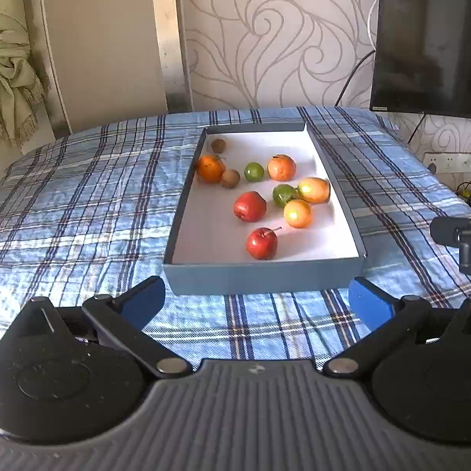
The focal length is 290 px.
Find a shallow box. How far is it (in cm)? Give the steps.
Pixel: (201, 216)
Opposite edges: (176, 212), (347, 204)
Apparent size = sqrt((347 - 176)**2 + (212 - 204)**2) = 171 px
Physical size ~ 17.7 cm
Depth = focal length * physical size / apparent size = 290 * 17.7 / 171 = 30.0 cm
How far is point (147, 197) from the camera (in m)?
0.379
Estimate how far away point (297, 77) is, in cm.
67.5
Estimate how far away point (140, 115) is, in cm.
63.8
